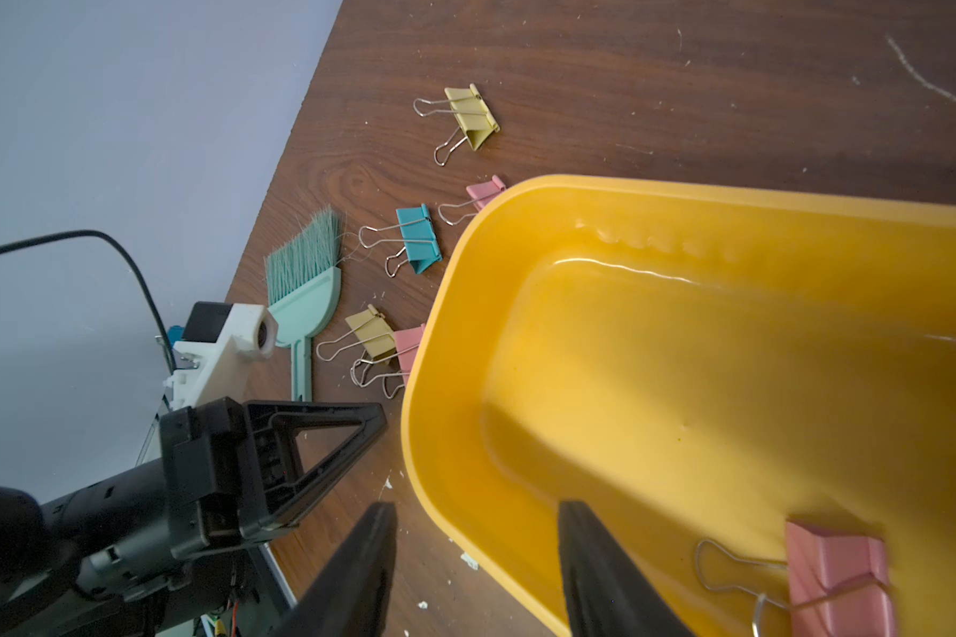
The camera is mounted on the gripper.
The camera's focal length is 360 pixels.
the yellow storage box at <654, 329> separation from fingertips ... 6.0 in
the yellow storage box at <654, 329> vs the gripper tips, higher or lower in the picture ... higher
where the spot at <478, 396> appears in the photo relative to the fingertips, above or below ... above
